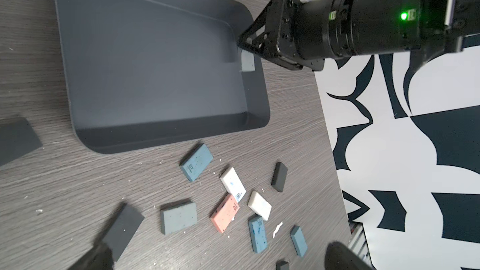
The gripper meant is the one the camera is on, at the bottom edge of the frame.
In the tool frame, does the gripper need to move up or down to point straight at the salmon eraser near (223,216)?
The gripper should go down.
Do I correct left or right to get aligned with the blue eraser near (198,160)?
The blue eraser near (198,160)? left.
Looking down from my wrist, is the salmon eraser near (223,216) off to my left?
No
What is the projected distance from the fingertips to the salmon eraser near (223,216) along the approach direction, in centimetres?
Roughly 16.3 centimetres ahead of the tips.
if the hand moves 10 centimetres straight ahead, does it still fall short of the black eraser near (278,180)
Yes
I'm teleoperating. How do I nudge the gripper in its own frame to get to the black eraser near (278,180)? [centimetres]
You'd move 11.7 centimetres to the right, 17.1 centimetres down and 26.1 centimetres forward.
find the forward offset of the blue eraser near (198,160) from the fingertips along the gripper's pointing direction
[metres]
0.184 metres along the approach axis.
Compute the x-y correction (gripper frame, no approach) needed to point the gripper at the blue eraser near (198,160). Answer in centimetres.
The sideways and vertical offset from the gripper's axis to the blue eraser near (198,160) is 2.0 centimetres to the left and 7.8 centimetres down.
